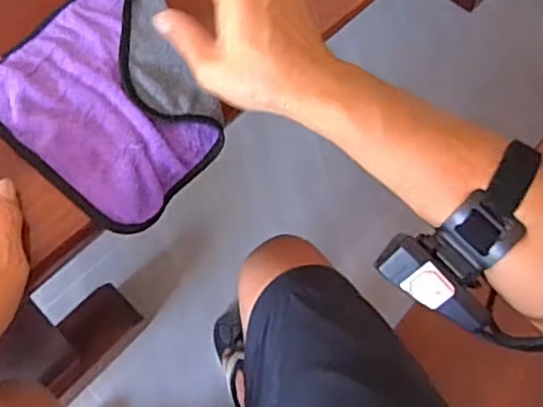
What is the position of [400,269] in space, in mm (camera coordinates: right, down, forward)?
(80, 38, 403)

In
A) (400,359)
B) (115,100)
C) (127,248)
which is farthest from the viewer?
(127,248)

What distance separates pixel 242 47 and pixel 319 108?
0.210 feet

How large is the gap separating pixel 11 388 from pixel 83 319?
1.309ft

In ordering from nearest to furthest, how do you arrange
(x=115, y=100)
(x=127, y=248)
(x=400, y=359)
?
1. (x=115, y=100)
2. (x=400, y=359)
3. (x=127, y=248)

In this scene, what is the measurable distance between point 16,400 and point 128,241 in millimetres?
530

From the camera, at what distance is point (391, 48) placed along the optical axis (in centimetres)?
137.3

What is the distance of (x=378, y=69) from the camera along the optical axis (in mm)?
1377

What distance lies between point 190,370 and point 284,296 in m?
0.519

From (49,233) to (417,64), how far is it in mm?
1124

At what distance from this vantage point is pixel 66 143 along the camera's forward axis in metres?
0.456

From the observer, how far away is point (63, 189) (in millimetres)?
447

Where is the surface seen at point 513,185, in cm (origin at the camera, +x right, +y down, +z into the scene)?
(14.1, -1.3, 37.0)

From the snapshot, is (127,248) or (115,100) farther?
(127,248)

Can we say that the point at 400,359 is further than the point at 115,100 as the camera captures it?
Yes

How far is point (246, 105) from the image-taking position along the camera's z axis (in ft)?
1.320

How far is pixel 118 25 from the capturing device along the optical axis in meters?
0.504

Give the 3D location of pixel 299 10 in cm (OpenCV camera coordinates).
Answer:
(1.9, -13.3, 40.7)

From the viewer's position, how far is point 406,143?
382 mm

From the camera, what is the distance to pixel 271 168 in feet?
4.134

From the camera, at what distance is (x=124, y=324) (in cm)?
106.1

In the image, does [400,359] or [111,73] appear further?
[400,359]

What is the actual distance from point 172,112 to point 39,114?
101 mm
